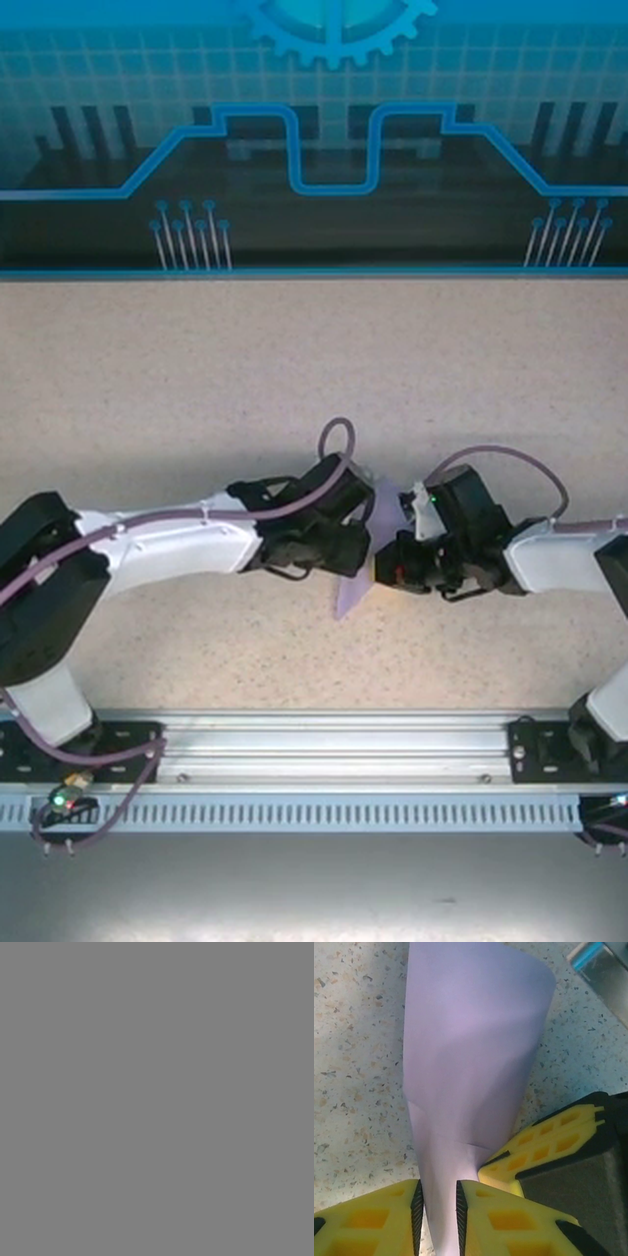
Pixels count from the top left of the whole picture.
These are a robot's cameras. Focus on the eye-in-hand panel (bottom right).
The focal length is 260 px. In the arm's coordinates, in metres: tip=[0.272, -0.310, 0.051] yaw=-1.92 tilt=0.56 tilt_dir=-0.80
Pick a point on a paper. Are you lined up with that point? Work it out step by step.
Paper: at (472, 1053)
Spot straight below the gripper: (420, 1166)
Error right in the picture ≈ 0.028 m
Error up in the picture ≈ 0.059 m
Picture right, in the arm's axes = (cos(yaw), sin(yaw)) = (cos(-1.92), sin(-1.92)) = (-0.342, -0.940)
Picture up, in the arm's axes = (-sin(yaw), cos(yaw)) = (0.940, -0.342)
Move = error right · picture right + error up · picture up = 0.028 · (-0.342, -0.940) + 0.059 · (0.940, -0.342) = (0.046, -0.046) m
Target = tip + move = (0.272, -0.310) + (0.046, -0.046) = (0.318, -0.356) m
Distance to move = √(0.046² + (-0.046)²) = 0.065 m
Lined up (within 0.02 m)? 0.065 ≥ 0.02, so no
